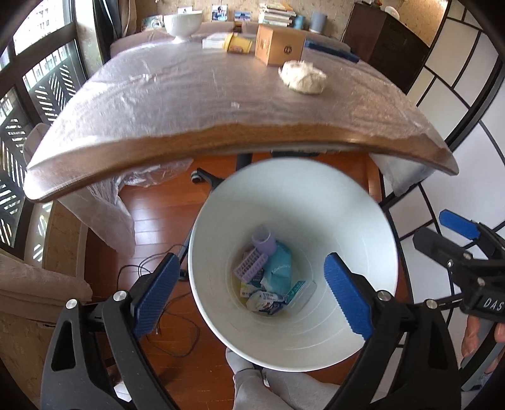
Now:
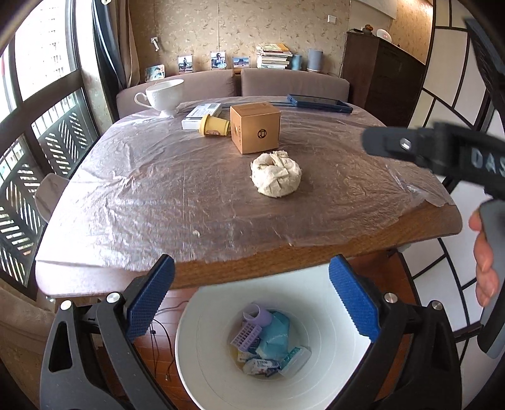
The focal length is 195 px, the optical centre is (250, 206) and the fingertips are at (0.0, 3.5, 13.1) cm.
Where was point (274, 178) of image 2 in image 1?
[307, 73]
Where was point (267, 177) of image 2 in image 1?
[301, 71]
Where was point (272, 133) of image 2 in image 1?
[296, 51]
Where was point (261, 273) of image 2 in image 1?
[306, 138]
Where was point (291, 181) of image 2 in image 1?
[321, 80]
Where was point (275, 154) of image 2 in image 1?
[303, 63]
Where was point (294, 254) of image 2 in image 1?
[332, 130]
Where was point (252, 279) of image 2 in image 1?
[295, 147]
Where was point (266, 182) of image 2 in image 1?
[300, 76]
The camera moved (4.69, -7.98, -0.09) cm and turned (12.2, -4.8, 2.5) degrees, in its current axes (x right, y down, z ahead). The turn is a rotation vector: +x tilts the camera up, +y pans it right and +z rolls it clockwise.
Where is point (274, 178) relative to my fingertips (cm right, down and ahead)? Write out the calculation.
Match in image 1: (307, 73)
Lens distortion: too large to triangulate
Depth by eye: about 18.7 cm
Right of the camera = (x - centre x) * depth / focal length = (274 - 250) * 18.7 / 195 = 2.3 cm
Down from the camera = (y - centre y) * depth / focal length = (178 - 206) * 18.7 / 195 = -2.7 cm
From the fingertips = (right, down, depth) - fingertips = (2.3, -2.7, 18.7) - (0.0, 3.5, 13.1) = (2.3, -6.2, 5.6) cm
If I closed now, would that point be between the fingertips? no
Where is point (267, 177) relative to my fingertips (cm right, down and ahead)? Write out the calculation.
Match in image 1: (301, 71)
Lens distortion: too large to triangulate
Depth by eye: about 19.0 cm
Right of the camera = (x - centre x) * depth / focal length = (267 - 250) * 19.0 / 195 = 1.7 cm
Down from the camera = (y - centre y) * depth / focal length = (177 - 206) * 19.0 / 195 = -2.8 cm
From the fingertips = (right, down, depth) - fingertips = (1.7, -2.8, 19.0) - (0.0, 3.5, 13.1) = (1.7, -6.3, 5.9) cm
If I closed now, would that point be between the fingertips? no
